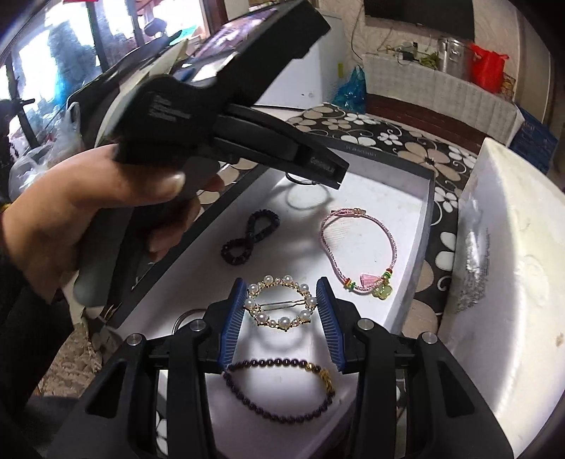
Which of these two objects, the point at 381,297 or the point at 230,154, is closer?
the point at 230,154

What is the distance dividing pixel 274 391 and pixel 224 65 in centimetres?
17.8

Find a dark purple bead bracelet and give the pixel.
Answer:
(282, 392)

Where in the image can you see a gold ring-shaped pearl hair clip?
(263,317)

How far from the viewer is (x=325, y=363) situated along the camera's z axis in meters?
0.12

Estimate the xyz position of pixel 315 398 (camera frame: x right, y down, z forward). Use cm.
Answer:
(2.4, 10.8, 10.9)

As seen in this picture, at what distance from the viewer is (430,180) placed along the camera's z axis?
0.18 meters

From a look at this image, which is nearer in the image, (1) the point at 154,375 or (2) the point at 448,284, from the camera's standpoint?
(1) the point at 154,375

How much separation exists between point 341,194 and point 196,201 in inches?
6.10

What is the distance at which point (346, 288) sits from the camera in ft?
0.51

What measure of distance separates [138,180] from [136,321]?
0.14 m

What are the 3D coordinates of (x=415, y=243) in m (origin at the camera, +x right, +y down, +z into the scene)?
(0.118, 0.010, 0.163)

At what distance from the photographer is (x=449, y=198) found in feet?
0.67

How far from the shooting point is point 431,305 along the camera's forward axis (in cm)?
13.7

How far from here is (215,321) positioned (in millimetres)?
79

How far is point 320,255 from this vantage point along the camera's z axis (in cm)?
17.8

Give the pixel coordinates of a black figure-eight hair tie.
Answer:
[249,235]

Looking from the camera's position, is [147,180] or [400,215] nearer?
[147,180]

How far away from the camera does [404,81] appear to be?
3.271ft

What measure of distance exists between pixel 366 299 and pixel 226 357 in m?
0.12
